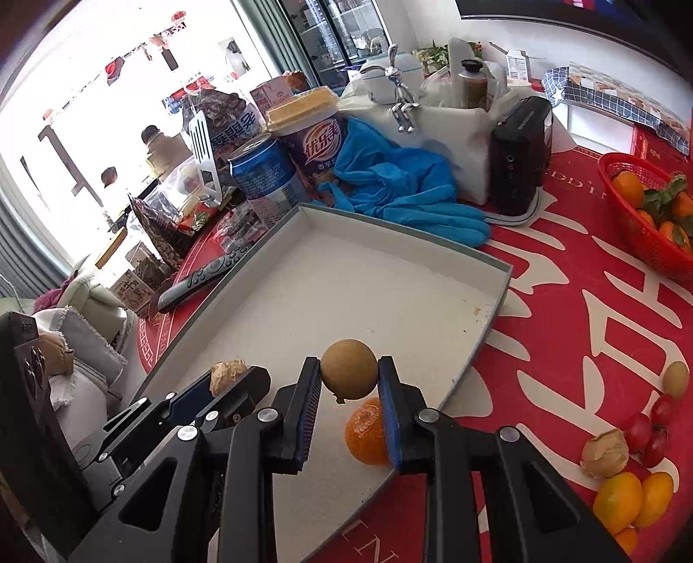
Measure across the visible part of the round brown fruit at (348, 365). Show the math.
Actual size ≈ 2.8 cm
Edges: (344, 339), (355, 400)
Size in the image = √((355 - 344)² + (400 - 339)²) = 62 px
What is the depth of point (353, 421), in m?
0.126
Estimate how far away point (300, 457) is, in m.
0.066
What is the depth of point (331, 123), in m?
0.229
